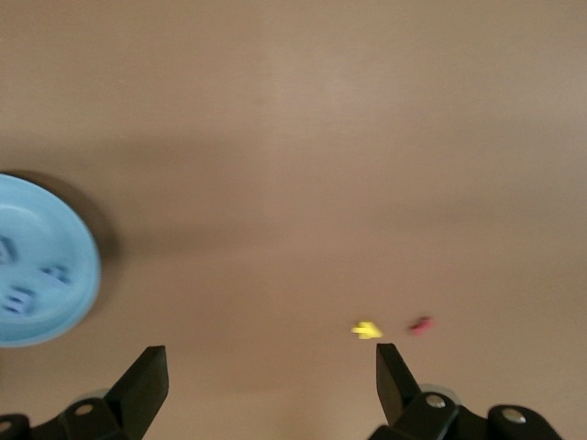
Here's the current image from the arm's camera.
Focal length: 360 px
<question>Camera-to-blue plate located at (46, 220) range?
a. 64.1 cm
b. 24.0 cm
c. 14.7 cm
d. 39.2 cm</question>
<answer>d.</answer>
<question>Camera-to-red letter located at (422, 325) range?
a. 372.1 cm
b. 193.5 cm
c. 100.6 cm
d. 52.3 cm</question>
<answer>d.</answer>
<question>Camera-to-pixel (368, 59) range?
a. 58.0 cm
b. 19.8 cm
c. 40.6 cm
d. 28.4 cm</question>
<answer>c.</answer>
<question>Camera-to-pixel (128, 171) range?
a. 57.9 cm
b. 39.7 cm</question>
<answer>b.</answer>
